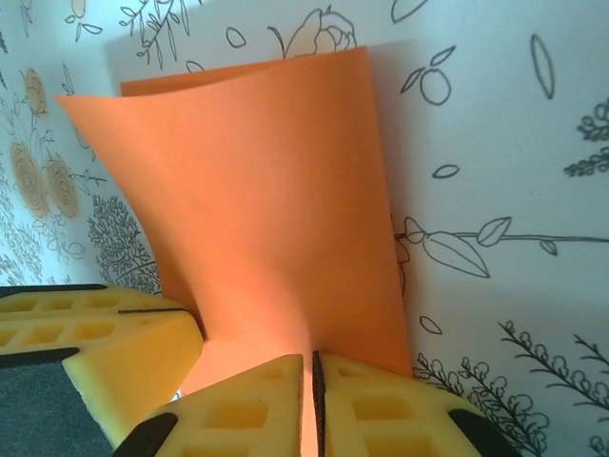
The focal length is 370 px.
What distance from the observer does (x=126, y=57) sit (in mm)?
106

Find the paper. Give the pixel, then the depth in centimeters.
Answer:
(257, 181), 7.8 centimeters

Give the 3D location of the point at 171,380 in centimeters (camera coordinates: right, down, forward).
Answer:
(-4.1, 4.6, 11.2)

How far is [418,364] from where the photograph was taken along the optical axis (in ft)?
0.250

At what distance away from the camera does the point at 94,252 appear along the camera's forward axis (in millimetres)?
163

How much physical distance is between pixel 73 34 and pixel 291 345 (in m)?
0.120

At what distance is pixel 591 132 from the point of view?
4.9cm

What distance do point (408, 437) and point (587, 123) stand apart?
52mm

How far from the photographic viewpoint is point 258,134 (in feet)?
0.237

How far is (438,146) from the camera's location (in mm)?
61

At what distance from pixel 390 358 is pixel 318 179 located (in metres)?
0.041

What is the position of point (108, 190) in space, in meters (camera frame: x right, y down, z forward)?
(-0.074, -0.014, 0.137)

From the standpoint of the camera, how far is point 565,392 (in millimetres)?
60

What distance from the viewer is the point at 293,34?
0.071m

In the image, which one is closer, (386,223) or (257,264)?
(386,223)

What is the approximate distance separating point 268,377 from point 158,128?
0.066 metres

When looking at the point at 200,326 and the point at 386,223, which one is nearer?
the point at 386,223

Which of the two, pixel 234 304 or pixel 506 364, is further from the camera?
pixel 234 304
